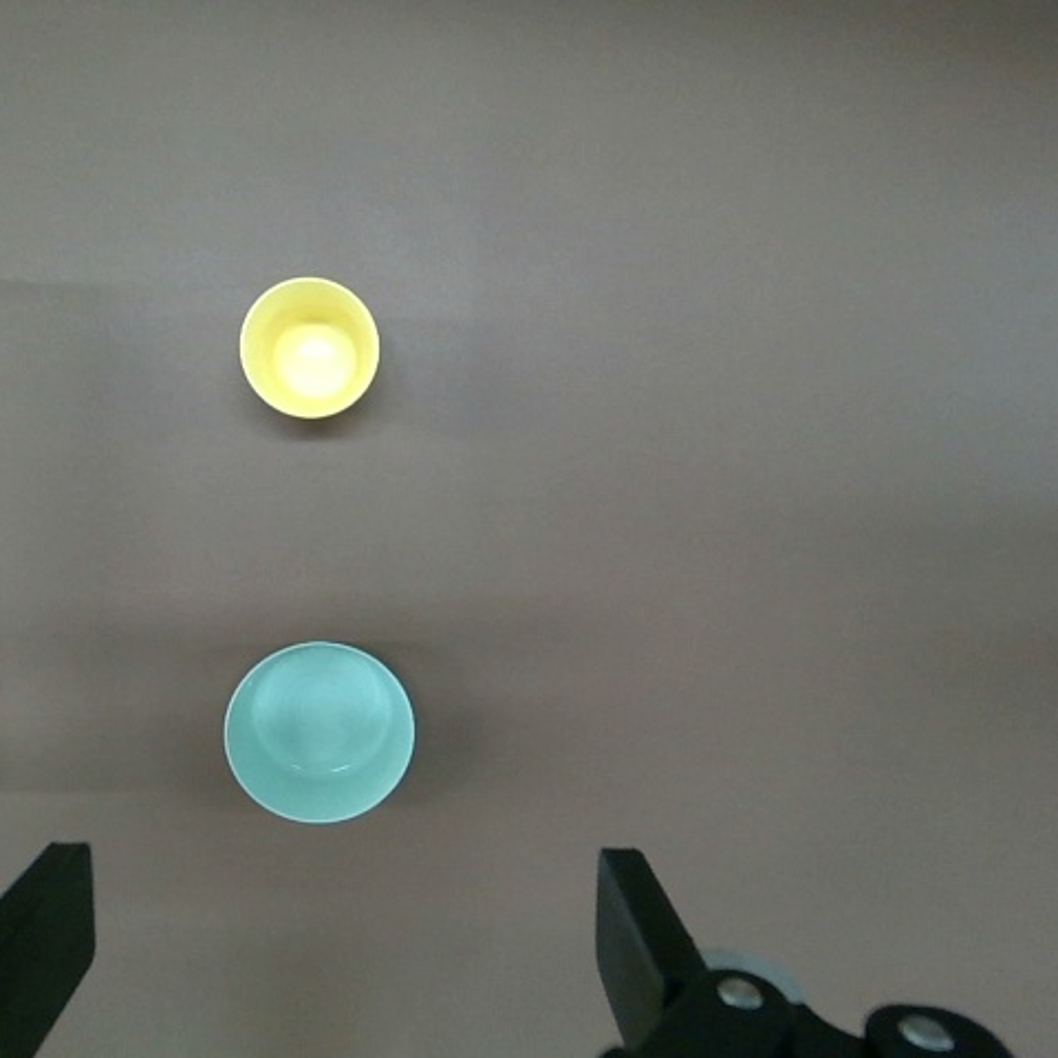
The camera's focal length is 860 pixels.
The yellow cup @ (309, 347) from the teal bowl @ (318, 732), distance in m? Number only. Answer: 0.259
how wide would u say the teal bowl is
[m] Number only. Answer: 0.120
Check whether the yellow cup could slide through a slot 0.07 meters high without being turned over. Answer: yes
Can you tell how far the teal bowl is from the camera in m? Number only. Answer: 0.588
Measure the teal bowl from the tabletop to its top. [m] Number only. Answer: 0.029
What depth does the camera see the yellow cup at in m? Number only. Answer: 0.547
